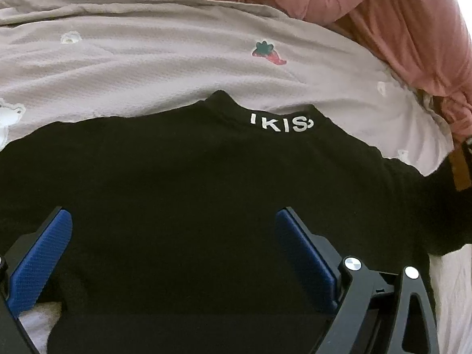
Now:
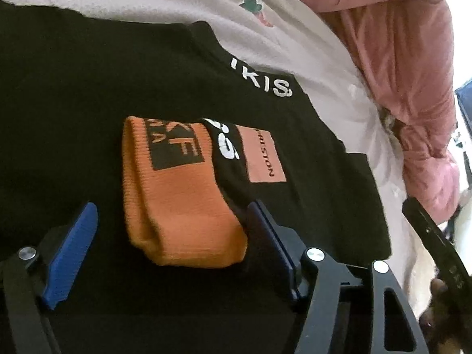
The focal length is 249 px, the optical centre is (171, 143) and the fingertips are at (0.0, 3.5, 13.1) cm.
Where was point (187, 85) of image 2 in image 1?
[210, 155]
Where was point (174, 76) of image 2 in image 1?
[201, 150]
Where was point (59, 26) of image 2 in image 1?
[107, 132]
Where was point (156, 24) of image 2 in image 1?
[180, 107]
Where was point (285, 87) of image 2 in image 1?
[303, 122]
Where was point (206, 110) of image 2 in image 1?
[230, 170]
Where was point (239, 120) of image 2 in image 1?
[264, 168]
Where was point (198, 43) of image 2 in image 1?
[216, 113]
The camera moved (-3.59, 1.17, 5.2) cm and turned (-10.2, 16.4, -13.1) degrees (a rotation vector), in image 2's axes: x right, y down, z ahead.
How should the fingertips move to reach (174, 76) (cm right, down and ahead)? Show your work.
In image 1: (201, 150)
Lens distortion: small
With the camera's turn undone = (201, 150) rotated by (10.2, -16.4, 13.1) degrees = (132, 104)
Shift in x = 132 − 174 = -42 px
Pixels from centre = 132 − 171 = -39 px
Depth = (focal length × move right − pixels from centre × move ahead) ÷ shift = (249 × (-3.59) − (-39) × 5.2) ÷ (-42) = (-893.91 − (-202.8)) ÷ (-42) = -691.11 ÷ (-42) = 16.5 cm
Right of the camera = (x − centre x) × depth ÷ focal length = (174 − 171) × 16.5 ÷ 249 = 0.2 cm
Down from the camera = (y − centre y) × depth ÷ focal length = (76 − 143) × 16.5 ÷ 249 = -4.4 cm
Offset = (right, down, depth) − fingertips = (0.2, -4.4, 16.5) − (0.0, 3.5, 13.1) = (0.2, -7.9, 3.4) cm
Between the fingers? no
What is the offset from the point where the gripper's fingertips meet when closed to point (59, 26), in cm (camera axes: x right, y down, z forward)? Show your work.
In image 1: (107, 132)
Lens distortion: too large to triangulate
Depth by eye ≈ 13.9 cm
Right of the camera ≈ -7.4 cm
Down from the camera ≈ -7.7 cm
Offset = (right, down, depth) − fingertips = (-7.4, -7.7, 13.9) − (0.0, 3.5, 13.1) = (-7.4, -11.2, 0.8) cm
Between the fingers? no
